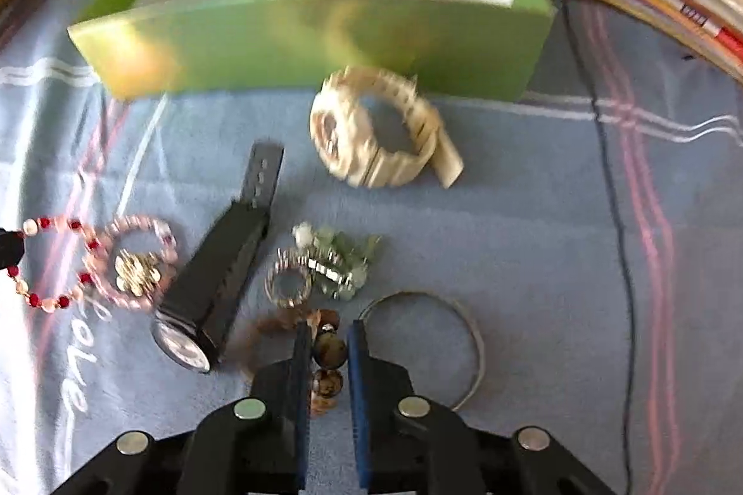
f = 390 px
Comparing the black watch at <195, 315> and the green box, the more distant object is the green box.
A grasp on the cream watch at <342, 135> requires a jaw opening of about 6.7 centimeters.
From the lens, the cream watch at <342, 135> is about 16.8 centimeters away.
